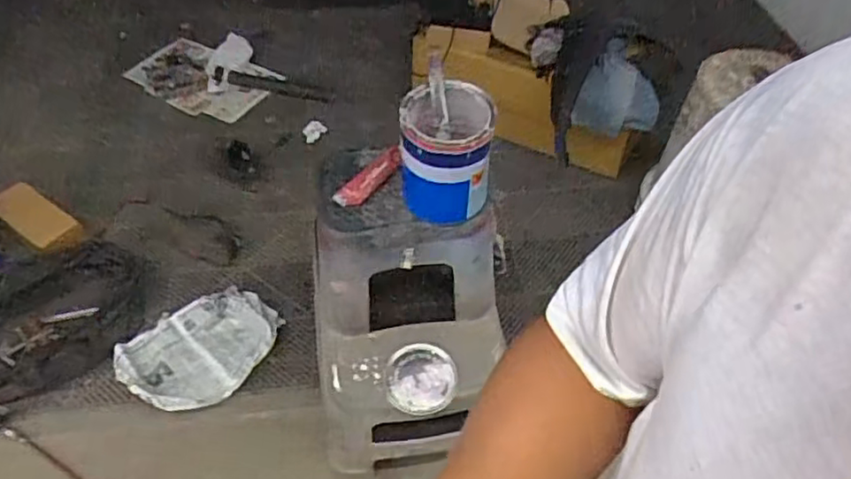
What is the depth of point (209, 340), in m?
1.680
